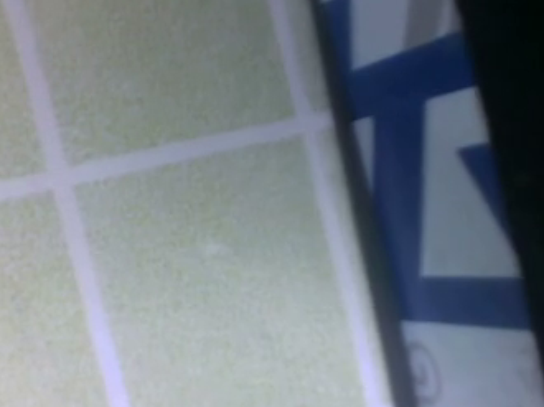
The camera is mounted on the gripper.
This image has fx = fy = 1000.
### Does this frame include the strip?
yes

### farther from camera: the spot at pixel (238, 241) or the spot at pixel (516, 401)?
spot at pixel (238, 241)

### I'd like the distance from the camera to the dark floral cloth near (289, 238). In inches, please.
no dark floral cloth visible

